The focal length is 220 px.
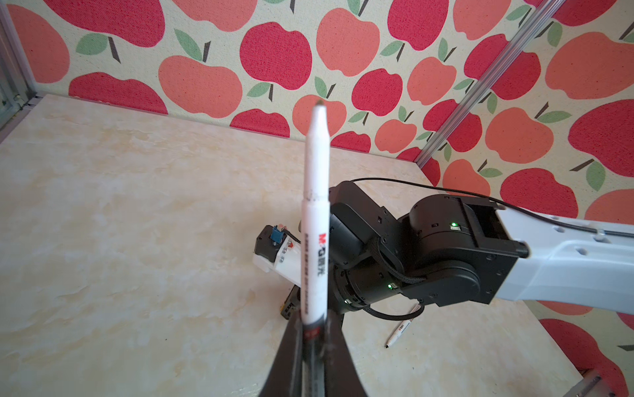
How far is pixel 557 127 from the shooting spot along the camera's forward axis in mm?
624

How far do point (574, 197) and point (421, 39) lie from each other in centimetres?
57.5

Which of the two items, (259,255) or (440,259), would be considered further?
(259,255)

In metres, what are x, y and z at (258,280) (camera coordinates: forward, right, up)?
(0.371, -0.091, -0.134)

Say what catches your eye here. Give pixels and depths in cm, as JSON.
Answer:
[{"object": "white-barrelled pen", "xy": [314, 241], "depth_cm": 7.7}]

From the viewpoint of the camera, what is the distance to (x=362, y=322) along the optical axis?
39.0 centimetres

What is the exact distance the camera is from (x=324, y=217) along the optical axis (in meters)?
0.077

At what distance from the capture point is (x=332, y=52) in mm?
599

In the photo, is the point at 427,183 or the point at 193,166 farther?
the point at 427,183

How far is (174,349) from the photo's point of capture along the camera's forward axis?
0.275 meters

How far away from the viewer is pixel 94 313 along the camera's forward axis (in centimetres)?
26.9

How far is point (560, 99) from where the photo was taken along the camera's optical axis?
623 mm

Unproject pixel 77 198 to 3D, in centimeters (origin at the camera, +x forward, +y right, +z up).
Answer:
(34.6, -36.8, -0.6)

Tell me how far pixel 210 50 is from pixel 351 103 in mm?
417

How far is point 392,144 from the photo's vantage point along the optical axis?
897 millimetres

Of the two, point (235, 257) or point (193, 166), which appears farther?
point (193, 166)

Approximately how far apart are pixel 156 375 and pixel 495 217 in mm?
379

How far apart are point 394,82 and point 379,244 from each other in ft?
2.233
